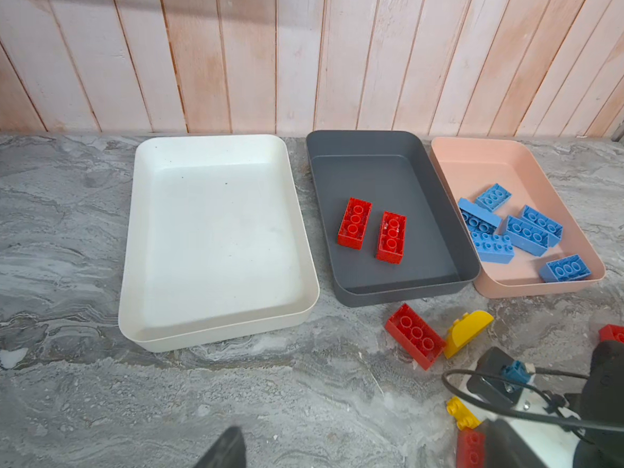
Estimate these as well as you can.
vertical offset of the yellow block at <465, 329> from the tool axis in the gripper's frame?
down by 0.175 m
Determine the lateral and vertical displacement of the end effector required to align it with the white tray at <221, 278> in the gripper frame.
left by 0.159 m and down by 0.133 m
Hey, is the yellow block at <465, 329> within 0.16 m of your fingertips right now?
nope
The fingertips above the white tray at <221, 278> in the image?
nope
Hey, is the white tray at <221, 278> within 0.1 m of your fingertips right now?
nope
